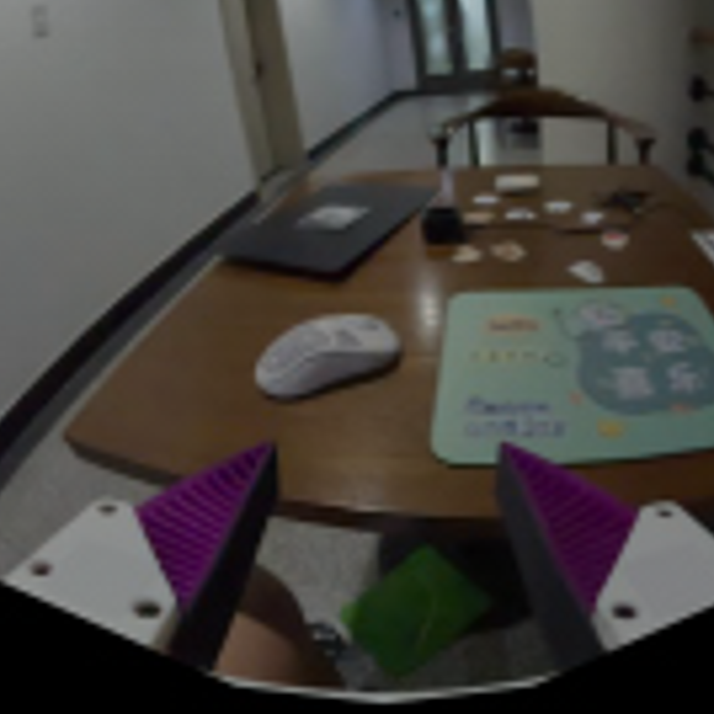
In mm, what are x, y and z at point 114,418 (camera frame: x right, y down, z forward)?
(-222, 64, 386)

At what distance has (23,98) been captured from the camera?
1.23 meters

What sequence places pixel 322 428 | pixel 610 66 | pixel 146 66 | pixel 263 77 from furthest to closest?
pixel 263 77 > pixel 146 66 > pixel 610 66 > pixel 322 428

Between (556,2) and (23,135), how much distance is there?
2.12m

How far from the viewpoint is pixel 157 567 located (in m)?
0.09

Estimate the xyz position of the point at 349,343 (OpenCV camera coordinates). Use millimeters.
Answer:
(-7, -10, 379)

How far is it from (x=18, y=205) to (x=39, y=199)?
0.12m

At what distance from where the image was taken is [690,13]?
3.018 feet

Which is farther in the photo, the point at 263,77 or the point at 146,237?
the point at 263,77

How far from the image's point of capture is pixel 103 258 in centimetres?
188.1

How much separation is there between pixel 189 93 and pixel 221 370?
8.280 feet

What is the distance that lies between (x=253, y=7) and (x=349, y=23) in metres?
1.94

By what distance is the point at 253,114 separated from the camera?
332.5 centimetres

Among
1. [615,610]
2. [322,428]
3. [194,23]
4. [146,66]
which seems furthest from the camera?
[194,23]

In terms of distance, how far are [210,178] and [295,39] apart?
6.038ft

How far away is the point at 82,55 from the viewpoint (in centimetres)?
144.3

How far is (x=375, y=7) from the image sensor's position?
17.286 feet

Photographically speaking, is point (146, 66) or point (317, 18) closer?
point (146, 66)

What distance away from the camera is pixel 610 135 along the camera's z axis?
1.17m

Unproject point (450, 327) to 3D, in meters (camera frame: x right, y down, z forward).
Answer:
(0.084, -0.025, 0.416)

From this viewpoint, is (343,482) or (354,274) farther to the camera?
(354,274)

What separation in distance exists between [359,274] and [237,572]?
451mm

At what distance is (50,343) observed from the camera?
5.318 ft
